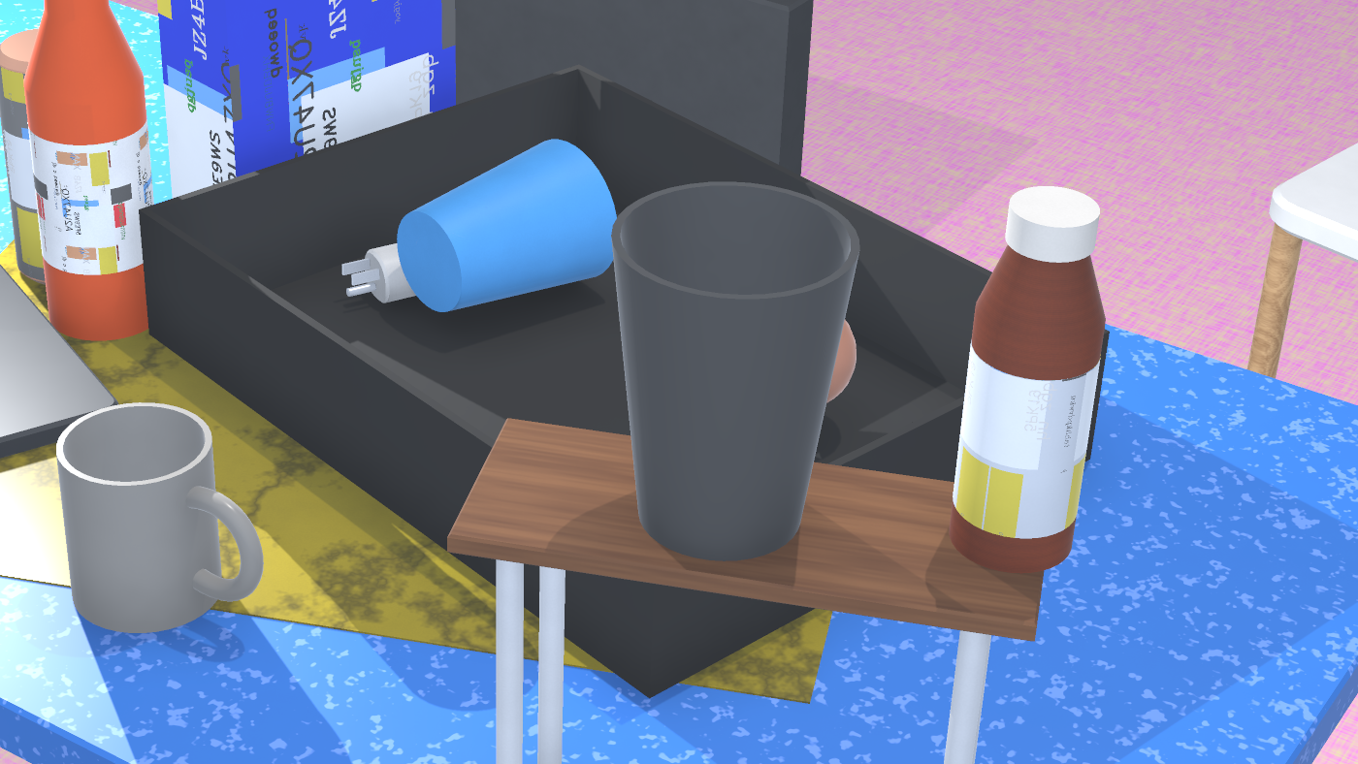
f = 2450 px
Query: Order the point at (393, 303) and the cup @ (728, 358) by distance to the camera: which is closest?
Result: the cup @ (728, 358)
Query: camera to the point at (66, 129) distance pls
Result: 123.7cm
Query: Camera-to-bottle @ (1030, 388) range?
Result: 82.5cm
Query: How far does the camera sit from the mug @ (147, 525)?
Result: 106.0cm
Query: Guess how far the point at (825, 586) is from the lens.
Result: 85.3cm
Query: What depth does the camera see the point at (156, 183) at?
Result: 146.1cm
